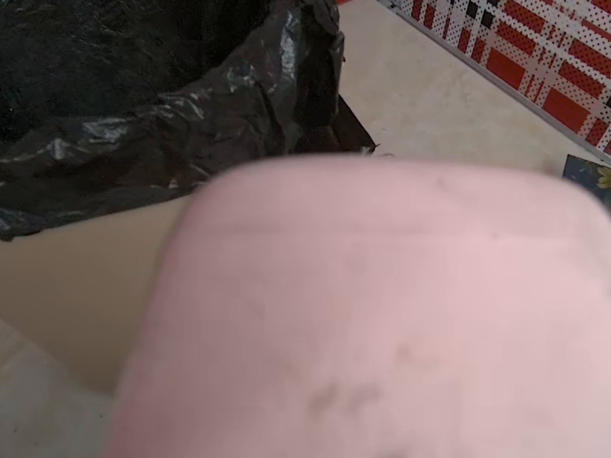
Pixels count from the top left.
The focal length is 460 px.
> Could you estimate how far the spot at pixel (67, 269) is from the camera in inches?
Roughly 8.5 in.
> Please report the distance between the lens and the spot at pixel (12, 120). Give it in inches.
13.1 in from the camera.
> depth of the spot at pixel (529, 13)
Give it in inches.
I'd estimate 24.0 in.
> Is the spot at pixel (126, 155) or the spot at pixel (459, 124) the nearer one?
The spot at pixel (126, 155) is closer.
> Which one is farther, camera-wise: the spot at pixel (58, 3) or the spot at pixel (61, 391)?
The spot at pixel (61, 391) is further away.
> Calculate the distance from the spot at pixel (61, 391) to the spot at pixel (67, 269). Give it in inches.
Best guess: 9.2 in.
